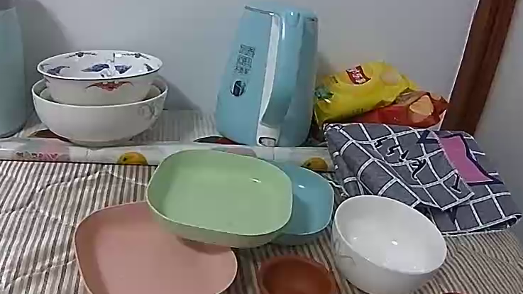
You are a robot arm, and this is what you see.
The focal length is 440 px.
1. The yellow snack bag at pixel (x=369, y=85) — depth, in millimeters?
676 mm
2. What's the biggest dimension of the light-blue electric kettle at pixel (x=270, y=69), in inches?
8 in
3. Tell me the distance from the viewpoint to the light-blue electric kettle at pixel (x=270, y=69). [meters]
0.57 m
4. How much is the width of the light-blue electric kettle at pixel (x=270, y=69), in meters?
0.13 m
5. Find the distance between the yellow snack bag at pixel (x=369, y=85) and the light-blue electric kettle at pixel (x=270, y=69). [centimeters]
20 cm
